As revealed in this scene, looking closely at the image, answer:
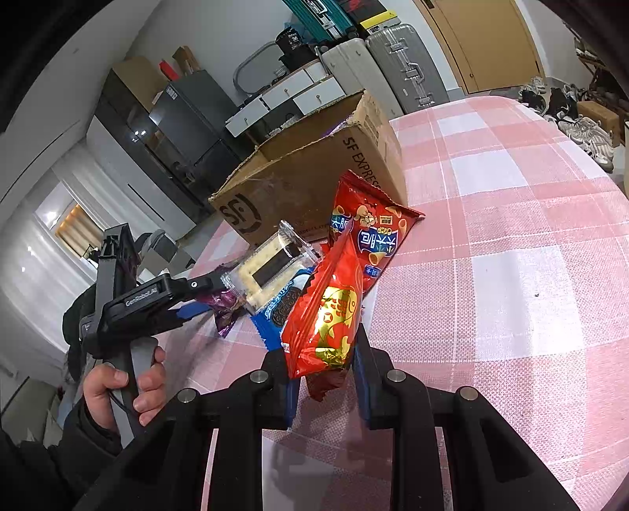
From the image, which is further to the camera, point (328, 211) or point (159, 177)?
point (159, 177)

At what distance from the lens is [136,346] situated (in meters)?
0.184

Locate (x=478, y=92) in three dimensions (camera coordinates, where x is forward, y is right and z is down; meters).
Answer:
(1.530, 1.517, -1.764)

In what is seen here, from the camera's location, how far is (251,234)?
1.062 ft

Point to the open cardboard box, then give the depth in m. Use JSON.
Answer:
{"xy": [307, 173], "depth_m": 0.222}

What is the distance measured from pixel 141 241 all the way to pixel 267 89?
181.4cm

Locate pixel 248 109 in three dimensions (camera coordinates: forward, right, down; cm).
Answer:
(176.5, -69.7, -147.1)

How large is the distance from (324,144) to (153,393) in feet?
0.939

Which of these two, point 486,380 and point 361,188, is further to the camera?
point 361,188

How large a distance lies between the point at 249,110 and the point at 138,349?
2269 mm

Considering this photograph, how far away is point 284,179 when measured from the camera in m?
0.235

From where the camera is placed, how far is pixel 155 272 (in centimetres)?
130.2

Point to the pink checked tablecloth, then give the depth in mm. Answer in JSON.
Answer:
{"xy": [511, 236], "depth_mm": 158}

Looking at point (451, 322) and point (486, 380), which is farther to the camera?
point (451, 322)

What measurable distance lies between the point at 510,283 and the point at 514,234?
5.1 centimetres

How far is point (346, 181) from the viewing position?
0.605ft

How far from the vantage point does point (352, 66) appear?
134.1cm

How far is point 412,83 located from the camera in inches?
52.49

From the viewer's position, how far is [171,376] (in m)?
0.321

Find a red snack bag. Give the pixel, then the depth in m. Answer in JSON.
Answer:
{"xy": [326, 315], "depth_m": 0.100}
